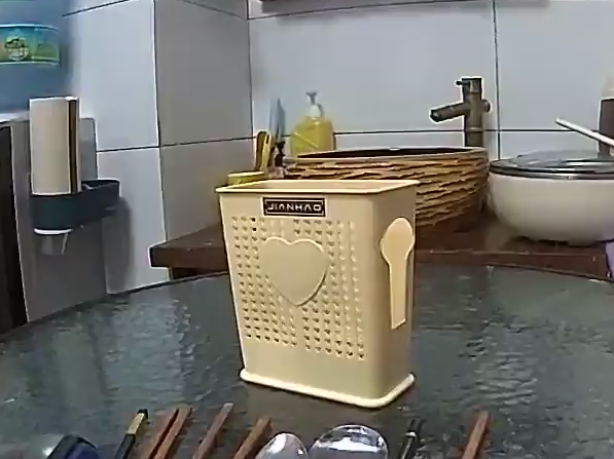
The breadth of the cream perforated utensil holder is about 13.8cm.
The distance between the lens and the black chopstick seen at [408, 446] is 38.2cm.
